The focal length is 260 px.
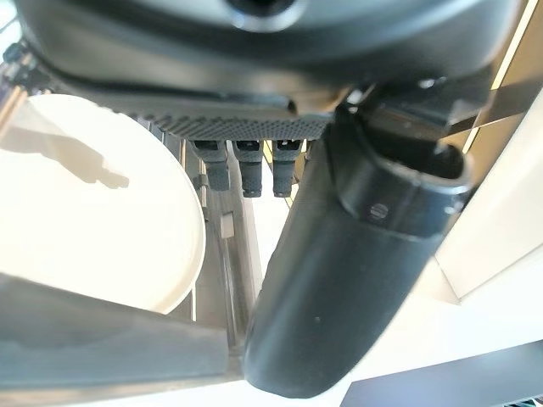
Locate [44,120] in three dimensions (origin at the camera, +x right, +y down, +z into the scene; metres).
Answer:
(-0.180, -0.072, 0.200)

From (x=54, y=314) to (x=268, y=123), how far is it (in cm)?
13.8

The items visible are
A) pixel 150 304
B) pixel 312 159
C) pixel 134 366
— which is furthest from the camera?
pixel 150 304

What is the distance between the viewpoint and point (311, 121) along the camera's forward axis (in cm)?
6.5

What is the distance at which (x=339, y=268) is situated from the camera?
58mm

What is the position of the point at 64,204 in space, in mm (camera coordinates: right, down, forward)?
(-161, -7, 197)

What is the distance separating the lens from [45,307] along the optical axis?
0.123 metres

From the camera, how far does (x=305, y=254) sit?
2.43 inches

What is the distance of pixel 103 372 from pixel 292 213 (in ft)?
0.434

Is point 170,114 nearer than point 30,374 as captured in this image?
Yes

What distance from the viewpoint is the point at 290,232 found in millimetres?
65

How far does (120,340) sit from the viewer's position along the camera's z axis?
14.3 cm

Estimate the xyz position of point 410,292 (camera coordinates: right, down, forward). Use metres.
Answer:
(0.033, 0.020, 0.065)

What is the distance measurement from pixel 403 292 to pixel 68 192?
241mm

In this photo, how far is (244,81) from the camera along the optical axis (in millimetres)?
47

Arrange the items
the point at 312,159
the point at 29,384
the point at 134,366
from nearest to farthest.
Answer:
1. the point at 312,159
2. the point at 29,384
3. the point at 134,366

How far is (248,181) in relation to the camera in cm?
15.5

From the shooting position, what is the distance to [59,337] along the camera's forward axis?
0.402 ft

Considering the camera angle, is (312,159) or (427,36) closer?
(427,36)

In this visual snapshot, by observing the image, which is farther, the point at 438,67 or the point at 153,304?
the point at 153,304

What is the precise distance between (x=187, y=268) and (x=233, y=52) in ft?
0.775

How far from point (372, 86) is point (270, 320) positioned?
66 millimetres

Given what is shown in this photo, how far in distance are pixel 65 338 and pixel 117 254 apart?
0.097 m
